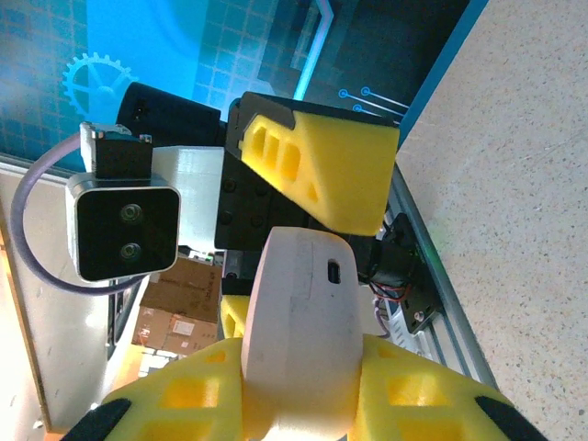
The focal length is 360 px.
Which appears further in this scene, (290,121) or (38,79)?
(38,79)

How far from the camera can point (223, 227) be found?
0.173 meters

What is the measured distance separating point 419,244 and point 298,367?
0.505 m

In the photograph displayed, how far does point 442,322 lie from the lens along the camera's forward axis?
45.7 centimetres

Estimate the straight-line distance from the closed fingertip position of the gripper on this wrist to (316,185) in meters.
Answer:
0.046

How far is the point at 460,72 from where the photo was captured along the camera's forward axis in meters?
0.556

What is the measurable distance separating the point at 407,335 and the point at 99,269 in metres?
0.463

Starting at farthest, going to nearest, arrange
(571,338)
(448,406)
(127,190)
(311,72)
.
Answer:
1. (311,72)
2. (571,338)
3. (127,190)
4. (448,406)

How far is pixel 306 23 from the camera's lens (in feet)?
2.033

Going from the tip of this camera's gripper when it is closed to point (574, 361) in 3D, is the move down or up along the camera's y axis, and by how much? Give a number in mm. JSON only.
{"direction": "down", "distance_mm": 79}

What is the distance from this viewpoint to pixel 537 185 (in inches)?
14.56

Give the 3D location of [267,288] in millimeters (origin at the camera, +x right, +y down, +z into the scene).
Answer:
(-6, 15, 84)

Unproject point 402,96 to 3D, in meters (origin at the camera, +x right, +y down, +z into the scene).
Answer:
(0.211, -0.251, 0.702)

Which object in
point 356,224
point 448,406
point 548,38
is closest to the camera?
point 448,406

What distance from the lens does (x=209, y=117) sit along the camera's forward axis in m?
0.235

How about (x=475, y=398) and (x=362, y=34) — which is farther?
(x=362, y=34)

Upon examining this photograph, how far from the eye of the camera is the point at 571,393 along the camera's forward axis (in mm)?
291

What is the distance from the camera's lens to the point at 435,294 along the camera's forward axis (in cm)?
47.6

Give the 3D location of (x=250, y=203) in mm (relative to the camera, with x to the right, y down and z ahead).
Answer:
(-21, -10, 170)

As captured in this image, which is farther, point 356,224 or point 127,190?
point 127,190

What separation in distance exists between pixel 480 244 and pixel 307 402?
0.415m

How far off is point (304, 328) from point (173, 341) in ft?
7.149

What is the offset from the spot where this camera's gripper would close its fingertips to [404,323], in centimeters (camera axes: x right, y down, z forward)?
(16.0, 11.2, 43.6)

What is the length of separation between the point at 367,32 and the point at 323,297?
661mm

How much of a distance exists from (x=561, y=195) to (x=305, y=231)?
1.149 feet

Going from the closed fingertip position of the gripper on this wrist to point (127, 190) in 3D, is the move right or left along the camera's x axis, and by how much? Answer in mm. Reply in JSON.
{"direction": "left", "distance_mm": 69}

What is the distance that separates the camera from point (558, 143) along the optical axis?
14.15 inches
